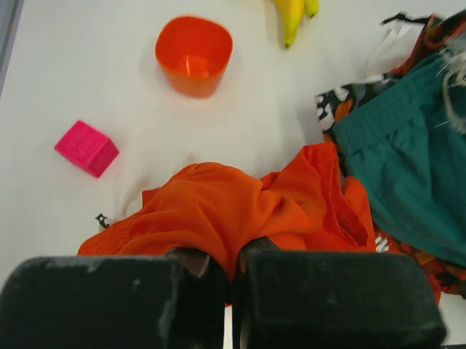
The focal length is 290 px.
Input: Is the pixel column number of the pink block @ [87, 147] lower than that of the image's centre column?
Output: yes
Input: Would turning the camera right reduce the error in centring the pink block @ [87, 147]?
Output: no
